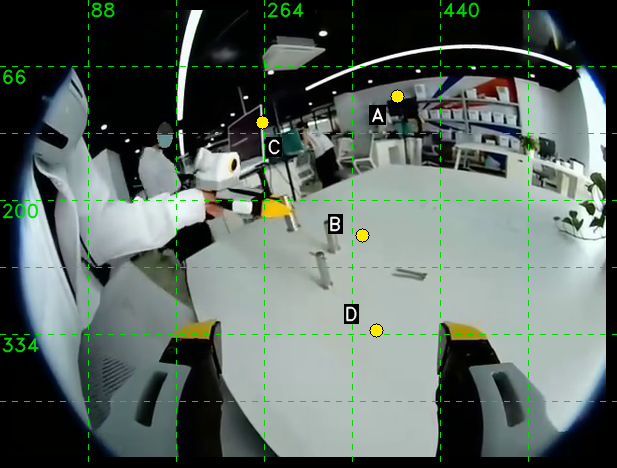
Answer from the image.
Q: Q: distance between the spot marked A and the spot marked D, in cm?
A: 572.4 cm.
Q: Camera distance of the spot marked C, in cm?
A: 66.7 cm.
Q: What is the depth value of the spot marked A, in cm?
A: 392.3 cm.
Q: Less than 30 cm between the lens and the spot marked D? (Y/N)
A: Y.
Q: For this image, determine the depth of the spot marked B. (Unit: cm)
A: 42.7 cm.
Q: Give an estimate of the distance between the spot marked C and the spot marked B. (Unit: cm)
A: 60.8 cm.
